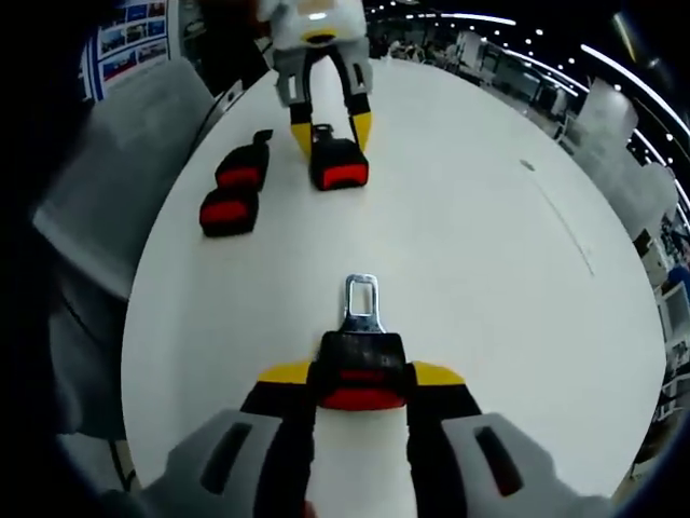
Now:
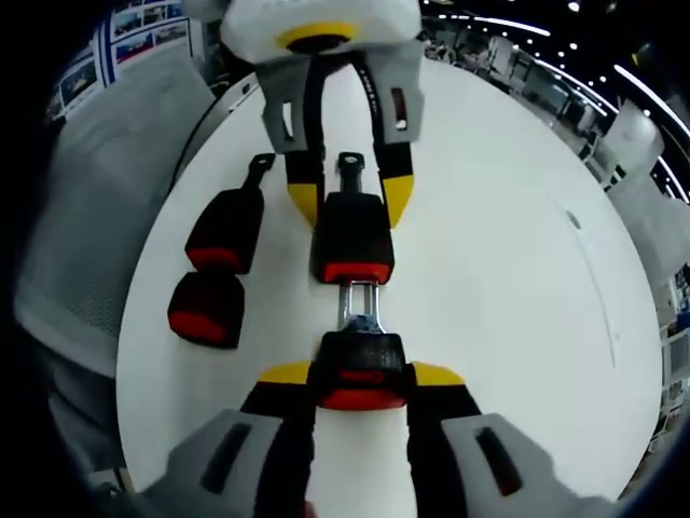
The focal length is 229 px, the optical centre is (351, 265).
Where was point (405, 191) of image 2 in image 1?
[367, 124]
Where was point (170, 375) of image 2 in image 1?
[191, 269]
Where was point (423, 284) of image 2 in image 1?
[391, 189]
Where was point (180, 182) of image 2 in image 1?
[195, 154]
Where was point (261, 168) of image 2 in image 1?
[263, 138]
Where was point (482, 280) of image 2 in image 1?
[439, 189]
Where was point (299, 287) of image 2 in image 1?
[300, 194]
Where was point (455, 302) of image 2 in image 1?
[418, 200]
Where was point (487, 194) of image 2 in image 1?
[441, 144]
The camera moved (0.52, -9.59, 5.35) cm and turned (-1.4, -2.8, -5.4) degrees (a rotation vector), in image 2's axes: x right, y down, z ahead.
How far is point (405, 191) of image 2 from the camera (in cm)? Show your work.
Match in image 1: (367, 124)
Lens distortion: too large to triangulate
Estimated depth ~ 14.7 cm
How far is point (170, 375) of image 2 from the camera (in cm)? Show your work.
Match in image 1: (191, 269)
Lens distortion: too large to triangulate
Estimated depth ~ 11.7 cm
